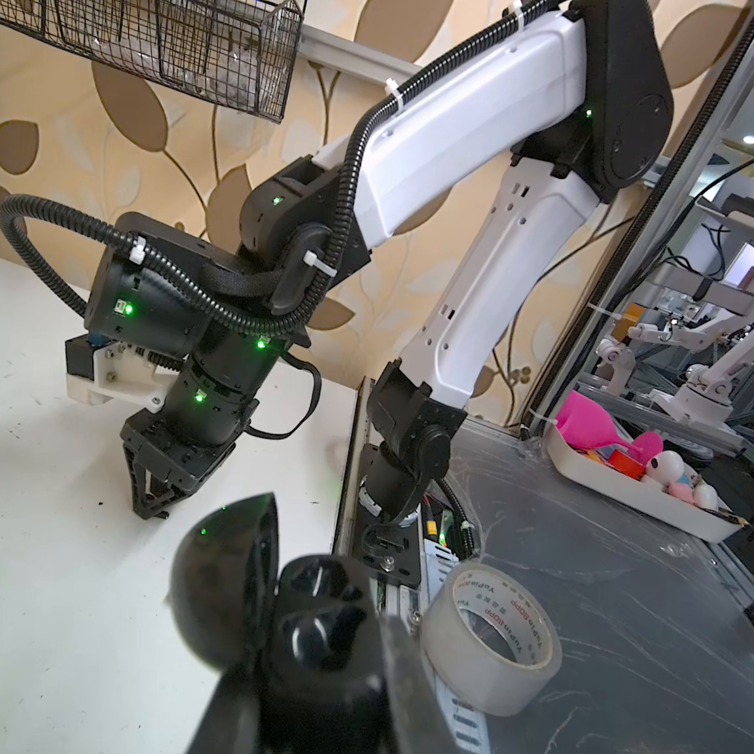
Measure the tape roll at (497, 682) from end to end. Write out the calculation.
True span ≈ 10.2 cm
Opposite edges: (445, 682), (531, 596)
Span in pixels = √((531 - 445)² + (682 - 596)²) = 122 px
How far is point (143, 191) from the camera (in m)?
0.712
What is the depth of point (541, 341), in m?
0.704
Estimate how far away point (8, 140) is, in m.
0.712
